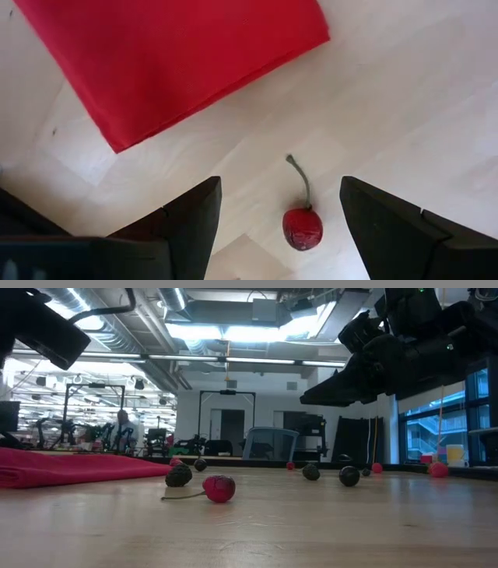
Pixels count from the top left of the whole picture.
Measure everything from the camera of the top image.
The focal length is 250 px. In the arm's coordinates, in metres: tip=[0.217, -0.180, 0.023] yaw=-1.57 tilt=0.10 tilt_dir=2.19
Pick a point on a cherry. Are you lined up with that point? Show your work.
Cherry: at (303, 228)
Going straight down, the gripper lands at: (274, 156)
Error right in the image ≈ 0.017 m
Error up in the image ≈ -0.036 m
Image right, in the arm's axes = (cos(yaw), sin(yaw)) = (cos(-1.57), sin(-1.57)) = (0.001, -1.000)
Image up, in the arm's axes = (-sin(yaw), cos(yaw)) = (1.000, 0.001)
Move = error right × image right + error up × image up = 0.017 × (0.001, -1.000) + (-0.036) × (1.000, 0.001) = (-0.036, -0.017) m
Goal = tip + move = (0.217, -0.180) + (-0.036, -0.017) = (0.181, -0.197) m
Length of the move = √((-0.036)² + (-0.017)²) = 0.040 m
Lined up (within 0.02 m)? 0.040 ≥ 0.02, so no
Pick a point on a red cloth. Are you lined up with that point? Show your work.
Red cloth: at (180, 58)
Going straight down, the gripper lands at: (274, 156)
Error right in the image ≈ -0.039 m
Error up in the image ≈ 0.052 m
Image right, in the arm's axes = (cos(yaw), sin(yaw)) = (cos(-1.57), sin(-1.57)) = (0.001, -1.000)
Image up, in the arm's axes = (-sin(yaw), cos(yaw)) = (1.000, 0.001)
Move = error right × image right + error up × image up = -0.039 × (0.001, -1.000) + 0.052 × (1.000, 0.001) = (0.052, 0.039) m
Goal = tip + move = (0.217, -0.180) + (0.052, 0.039) = (0.269, -0.141) m
Length of the move = √(0.052² + 0.039²) = 0.065 m
Lined up (within 0.02 m)? 0.065 ≥ 0.02, so no
